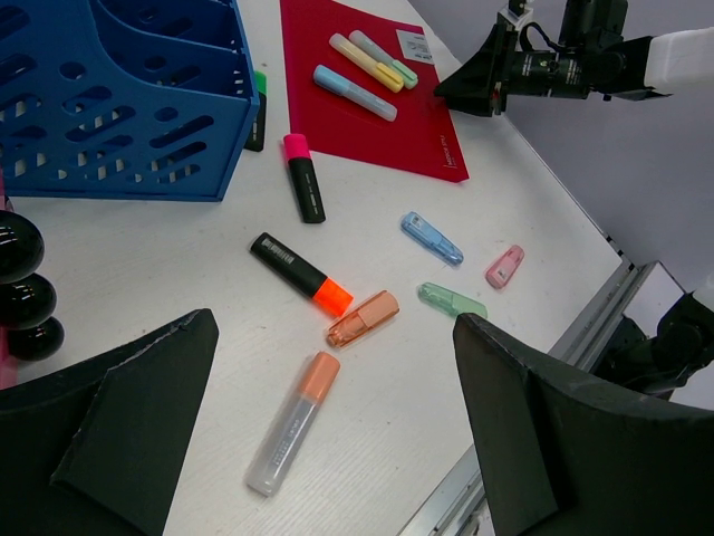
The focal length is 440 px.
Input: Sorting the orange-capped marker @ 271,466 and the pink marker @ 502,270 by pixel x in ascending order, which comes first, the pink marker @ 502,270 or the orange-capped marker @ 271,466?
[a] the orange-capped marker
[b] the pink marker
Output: [a] the orange-capped marker
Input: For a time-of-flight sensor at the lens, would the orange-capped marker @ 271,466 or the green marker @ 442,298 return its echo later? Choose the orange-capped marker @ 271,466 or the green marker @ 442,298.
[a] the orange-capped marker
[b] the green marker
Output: [b] the green marker
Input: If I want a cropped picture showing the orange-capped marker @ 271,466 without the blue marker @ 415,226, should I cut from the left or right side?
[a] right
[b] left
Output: [a] right
